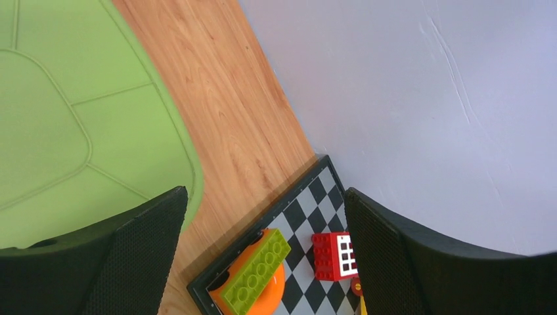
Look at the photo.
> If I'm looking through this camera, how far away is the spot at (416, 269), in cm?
7.3 cm
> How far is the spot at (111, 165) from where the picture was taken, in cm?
19.4 cm
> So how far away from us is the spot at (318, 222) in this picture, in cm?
43.4 cm
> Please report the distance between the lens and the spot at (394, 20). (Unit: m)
0.353 m
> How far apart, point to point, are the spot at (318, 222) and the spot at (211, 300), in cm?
20.4 cm
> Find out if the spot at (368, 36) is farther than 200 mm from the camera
yes
